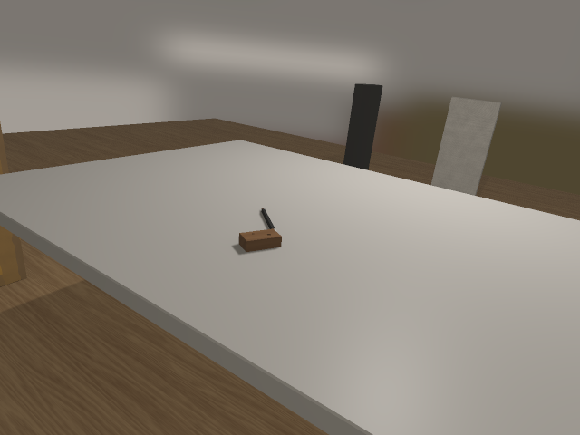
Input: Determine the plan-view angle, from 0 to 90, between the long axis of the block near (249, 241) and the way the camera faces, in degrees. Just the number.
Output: 59
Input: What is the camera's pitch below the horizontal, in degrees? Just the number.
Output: 21
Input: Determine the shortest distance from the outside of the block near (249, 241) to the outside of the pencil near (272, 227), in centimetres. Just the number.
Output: 1
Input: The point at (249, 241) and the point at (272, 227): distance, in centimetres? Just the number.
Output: 10
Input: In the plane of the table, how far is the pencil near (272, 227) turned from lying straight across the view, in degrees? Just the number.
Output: 76
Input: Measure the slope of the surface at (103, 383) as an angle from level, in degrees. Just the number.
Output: 0
